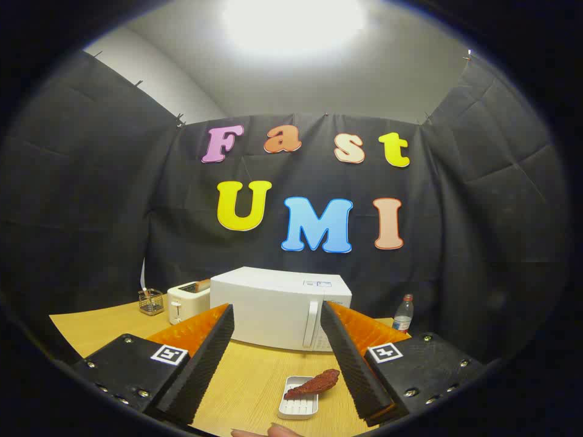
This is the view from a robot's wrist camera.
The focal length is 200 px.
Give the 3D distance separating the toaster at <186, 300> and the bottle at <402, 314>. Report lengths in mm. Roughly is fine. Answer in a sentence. I'd say 663 mm.
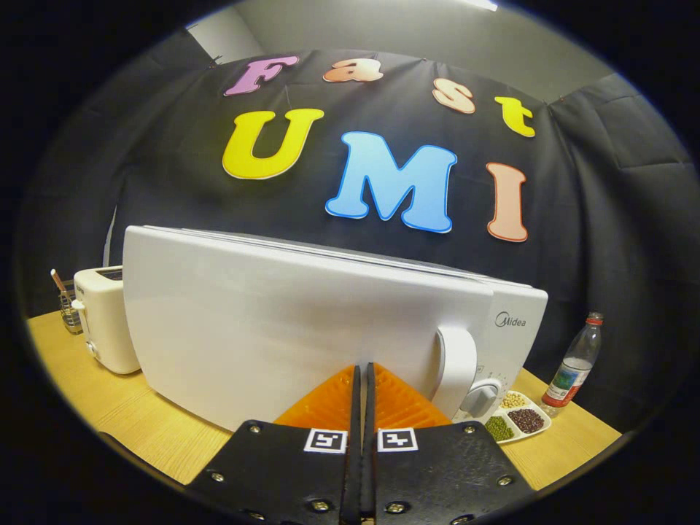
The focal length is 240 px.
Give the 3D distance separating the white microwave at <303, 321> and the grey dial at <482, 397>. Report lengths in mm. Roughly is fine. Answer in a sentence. I'd say 151 mm.
